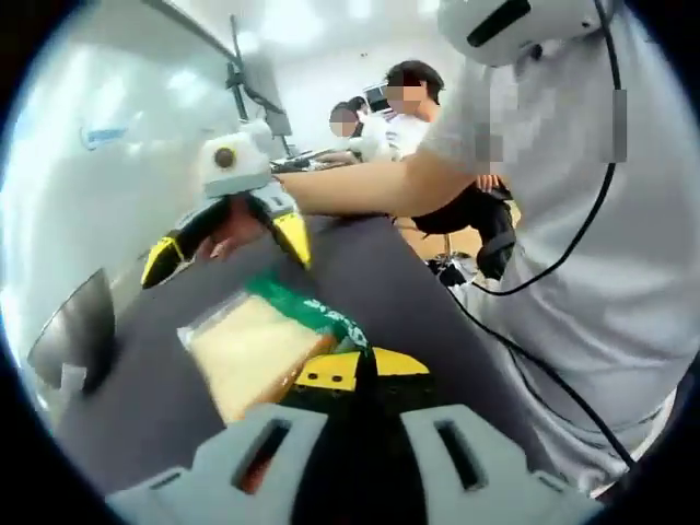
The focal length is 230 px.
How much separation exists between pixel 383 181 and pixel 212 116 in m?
1.534

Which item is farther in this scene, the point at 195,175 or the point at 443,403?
the point at 195,175

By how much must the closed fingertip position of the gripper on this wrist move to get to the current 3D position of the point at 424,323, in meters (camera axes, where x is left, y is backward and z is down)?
(-0.048, -0.022, -0.003)

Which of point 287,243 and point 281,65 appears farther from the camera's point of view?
point 281,65

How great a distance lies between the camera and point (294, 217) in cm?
19.5

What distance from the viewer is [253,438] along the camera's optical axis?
43 mm

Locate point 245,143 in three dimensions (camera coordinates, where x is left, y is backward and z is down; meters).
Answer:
(0.113, -0.196, -0.111)

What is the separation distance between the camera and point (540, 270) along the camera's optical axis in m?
0.167

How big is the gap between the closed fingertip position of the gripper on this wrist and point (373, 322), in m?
0.040

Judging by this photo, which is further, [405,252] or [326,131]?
[326,131]

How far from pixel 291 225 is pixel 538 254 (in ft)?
0.753

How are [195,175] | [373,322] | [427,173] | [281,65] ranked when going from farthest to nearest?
[281,65] → [195,175] → [427,173] → [373,322]

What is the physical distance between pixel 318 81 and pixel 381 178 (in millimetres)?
3512

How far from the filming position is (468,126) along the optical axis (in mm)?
206

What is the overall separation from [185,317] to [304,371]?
27.6 centimetres

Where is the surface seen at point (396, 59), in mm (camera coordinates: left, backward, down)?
(-620, -2647, -3046)

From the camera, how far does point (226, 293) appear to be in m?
0.275

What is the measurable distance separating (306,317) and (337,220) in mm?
279

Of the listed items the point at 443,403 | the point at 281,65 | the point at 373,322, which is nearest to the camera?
the point at 443,403

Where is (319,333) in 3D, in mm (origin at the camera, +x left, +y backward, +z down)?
(20, -118, 43)

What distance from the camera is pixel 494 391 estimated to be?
87 mm

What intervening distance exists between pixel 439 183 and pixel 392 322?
0.217 meters

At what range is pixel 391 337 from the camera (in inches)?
5.69

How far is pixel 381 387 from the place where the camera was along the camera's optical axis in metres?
0.076

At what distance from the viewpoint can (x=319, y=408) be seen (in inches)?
2.43

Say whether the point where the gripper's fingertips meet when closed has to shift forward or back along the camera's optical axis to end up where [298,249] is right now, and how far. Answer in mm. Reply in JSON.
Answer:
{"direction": "forward", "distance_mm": 44}

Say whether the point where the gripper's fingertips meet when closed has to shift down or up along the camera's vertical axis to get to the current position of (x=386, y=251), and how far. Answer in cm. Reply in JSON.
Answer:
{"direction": "up", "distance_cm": 5.3}
